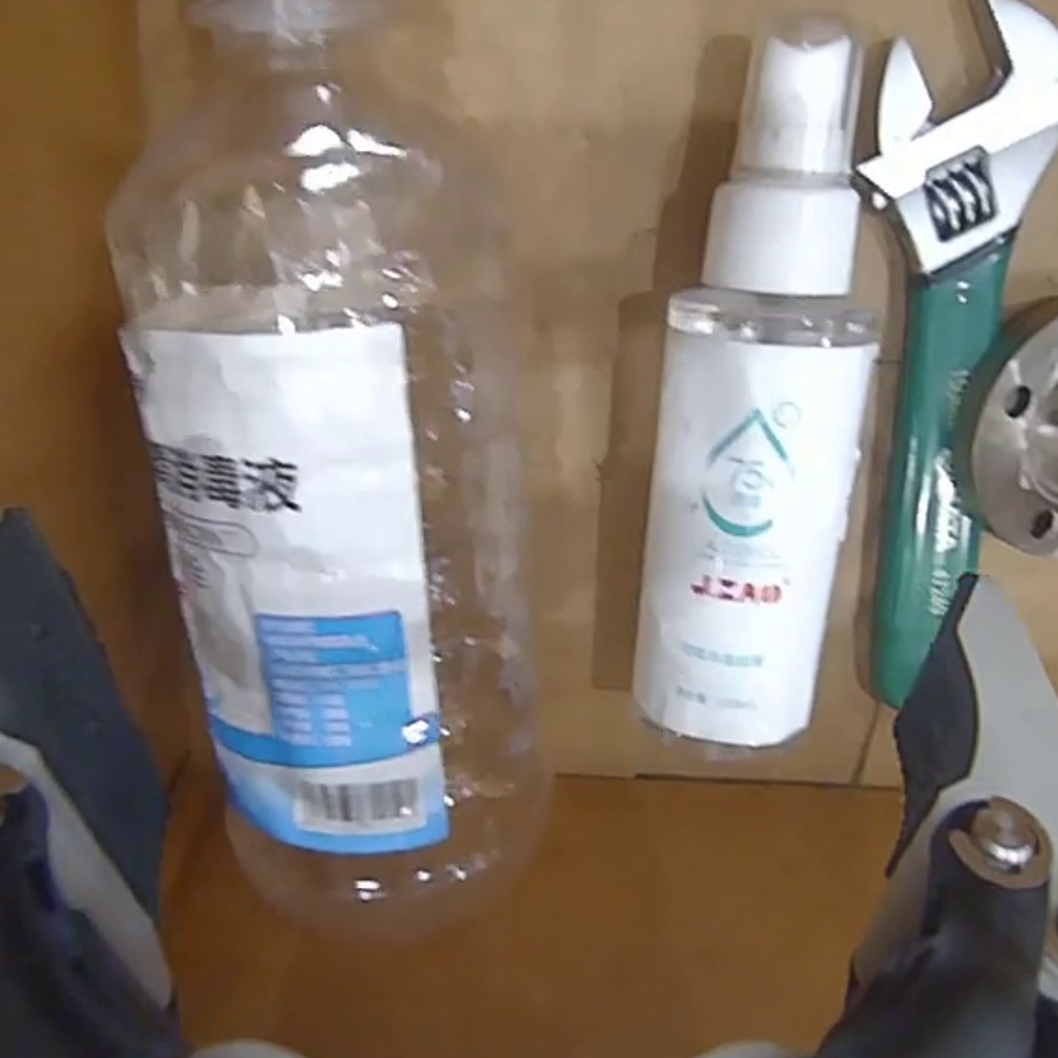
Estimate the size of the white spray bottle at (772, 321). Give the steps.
Real size ≈ 14.6 cm
Endpoints: (732, 750), (801, 20)
Size in pixels = sqrt((801 - 732)^2 + (750 - 20)^2) = 733 px
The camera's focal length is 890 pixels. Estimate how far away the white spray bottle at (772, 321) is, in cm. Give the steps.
Distance from the camera = focal length * real size / size in pixels = 890 * 14.6 / 733 = 17.7 cm
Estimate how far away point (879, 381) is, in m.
0.20
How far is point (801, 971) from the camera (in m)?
0.18
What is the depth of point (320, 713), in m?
0.15
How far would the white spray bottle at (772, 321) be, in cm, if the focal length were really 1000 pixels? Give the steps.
Distance from the camera = focal length * real size / size in pixels = 1000 * 14.6 / 733 = 19.9 cm
